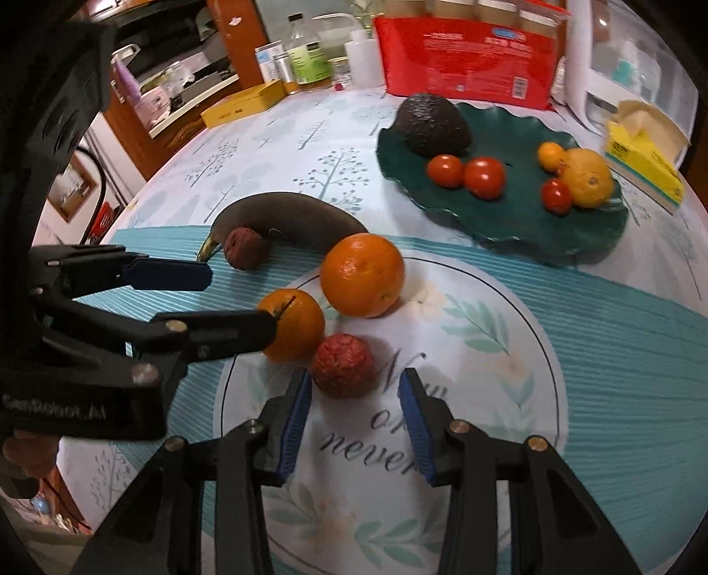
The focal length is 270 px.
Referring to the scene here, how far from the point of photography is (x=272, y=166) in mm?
270

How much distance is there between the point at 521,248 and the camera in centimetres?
15.9

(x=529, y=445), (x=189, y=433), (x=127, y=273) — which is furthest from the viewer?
(x=189, y=433)

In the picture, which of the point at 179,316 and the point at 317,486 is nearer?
the point at 179,316

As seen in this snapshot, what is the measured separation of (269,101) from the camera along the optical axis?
16.51 inches

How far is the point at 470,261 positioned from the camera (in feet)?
0.527

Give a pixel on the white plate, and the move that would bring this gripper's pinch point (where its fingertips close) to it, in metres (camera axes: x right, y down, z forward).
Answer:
[508,335], offset (0.085, -0.019, 0.003)

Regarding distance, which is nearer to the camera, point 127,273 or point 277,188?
point 127,273

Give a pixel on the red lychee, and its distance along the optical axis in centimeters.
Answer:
(342, 366), 11.7 centimeters

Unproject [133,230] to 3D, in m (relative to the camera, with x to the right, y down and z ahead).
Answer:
(-0.331, -0.110, 0.292)

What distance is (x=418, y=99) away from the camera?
0.183 metres

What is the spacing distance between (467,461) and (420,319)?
3.73 inches

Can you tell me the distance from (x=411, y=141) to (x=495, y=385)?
20.0 cm

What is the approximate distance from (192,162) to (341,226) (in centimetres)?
39.4

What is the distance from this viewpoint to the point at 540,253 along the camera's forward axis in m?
0.154

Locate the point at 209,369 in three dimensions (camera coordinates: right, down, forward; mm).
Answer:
(-95, 43, 156)

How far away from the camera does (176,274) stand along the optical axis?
0.133 metres

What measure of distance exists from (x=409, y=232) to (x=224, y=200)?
206mm

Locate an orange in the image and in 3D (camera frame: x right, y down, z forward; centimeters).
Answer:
(291, 324), at (-3.0, 1.0, 12.7)

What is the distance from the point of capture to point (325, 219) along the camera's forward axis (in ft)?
0.531
